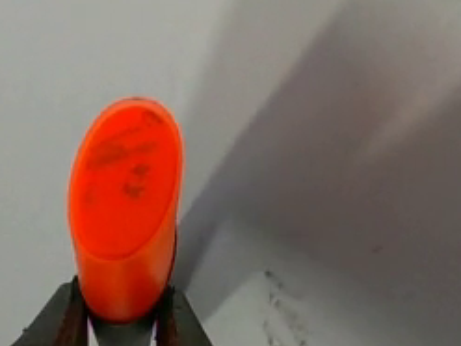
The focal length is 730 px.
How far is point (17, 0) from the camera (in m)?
0.200
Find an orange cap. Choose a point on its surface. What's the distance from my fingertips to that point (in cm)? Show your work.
Where the fingertips would meet: pixel (128, 303), depth ≈ 14.9 cm
Orange cap: pixel (125, 183), depth ≈ 10.7 cm
Ahead = object depth − fingertip depth = 10.7 − 14.9 = -4.2 cm
Right of the fingertips ≈ 0.1 cm
Down from the fingertips ≈ -2.3 cm
Distance = √(ahead² + right² + down²) = √((-4.2)² + 0.1² + (-2.3)²) = 4.8 cm
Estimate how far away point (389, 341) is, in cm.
14.7
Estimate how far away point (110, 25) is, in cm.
17.6
